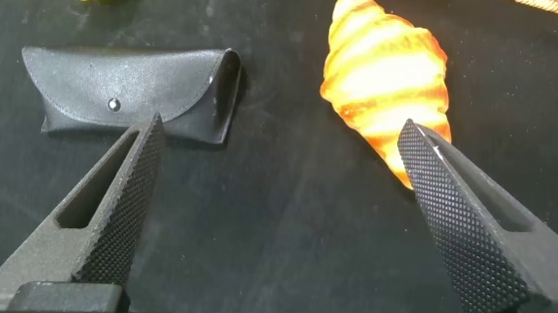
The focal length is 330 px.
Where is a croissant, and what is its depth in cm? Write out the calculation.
Location: (384, 69)
Edge pixels: (345, 121), (434, 37)
Apparent span = sqrt((434 - 345)^2 + (121 - 37)^2) = 122 px
Physical span ≈ 7.8 cm
Distance = focal length * physical span / apparent span = 330 * 7.8 / 122 = 21.1 cm
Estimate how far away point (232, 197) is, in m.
0.252
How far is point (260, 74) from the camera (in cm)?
26.5
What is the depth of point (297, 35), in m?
0.265
